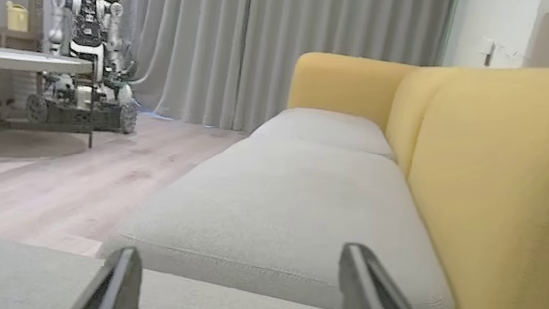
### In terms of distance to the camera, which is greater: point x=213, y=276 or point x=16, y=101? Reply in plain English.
The farther one is point x=16, y=101.

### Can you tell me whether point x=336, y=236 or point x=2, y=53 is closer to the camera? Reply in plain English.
Point x=336, y=236.

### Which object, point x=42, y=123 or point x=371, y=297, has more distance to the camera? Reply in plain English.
The more distant is point x=42, y=123.

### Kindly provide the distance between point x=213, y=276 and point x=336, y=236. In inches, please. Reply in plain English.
I get 8.2 inches.

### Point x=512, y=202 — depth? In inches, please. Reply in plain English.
It's about 26.3 inches away.

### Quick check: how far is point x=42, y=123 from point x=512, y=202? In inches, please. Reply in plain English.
~100.0 inches

